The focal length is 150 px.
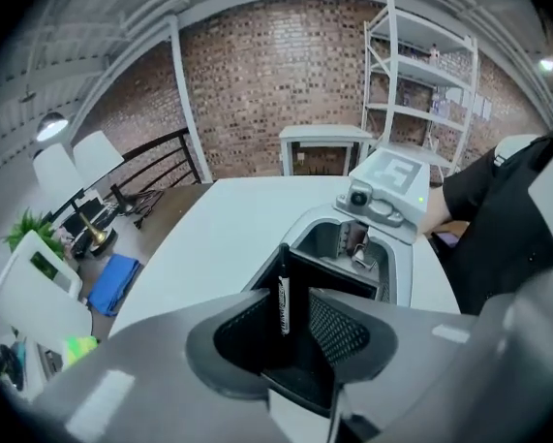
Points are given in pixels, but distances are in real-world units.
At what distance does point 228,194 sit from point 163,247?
234 mm

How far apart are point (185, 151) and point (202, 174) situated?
0.443 metres

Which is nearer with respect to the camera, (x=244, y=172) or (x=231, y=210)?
(x=231, y=210)

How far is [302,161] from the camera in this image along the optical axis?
69.33 inches

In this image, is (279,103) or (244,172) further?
(244,172)

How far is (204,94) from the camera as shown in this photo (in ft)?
4.728

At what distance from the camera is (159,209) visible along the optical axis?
45.2 cm

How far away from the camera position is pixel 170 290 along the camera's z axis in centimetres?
22.7

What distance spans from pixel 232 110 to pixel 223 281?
2.063 m

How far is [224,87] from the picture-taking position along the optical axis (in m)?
1.373

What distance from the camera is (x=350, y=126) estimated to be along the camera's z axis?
138.1 centimetres

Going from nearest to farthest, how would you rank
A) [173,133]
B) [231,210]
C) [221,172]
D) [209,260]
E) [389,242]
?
[389,242] → [209,260] → [231,210] → [173,133] → [221,172]

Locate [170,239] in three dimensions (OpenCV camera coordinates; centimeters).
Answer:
(-26.3, 4.7, 32.5)

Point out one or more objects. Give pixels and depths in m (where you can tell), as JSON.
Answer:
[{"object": "black pen", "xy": [285, 301]}, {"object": "holder", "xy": [325, 281], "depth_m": 0.101}]

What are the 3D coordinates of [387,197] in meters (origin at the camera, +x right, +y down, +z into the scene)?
(0.113, -0.024, 0.124)

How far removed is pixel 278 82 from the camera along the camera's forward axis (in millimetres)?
1276

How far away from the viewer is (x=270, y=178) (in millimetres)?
481

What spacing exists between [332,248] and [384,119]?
2.053m
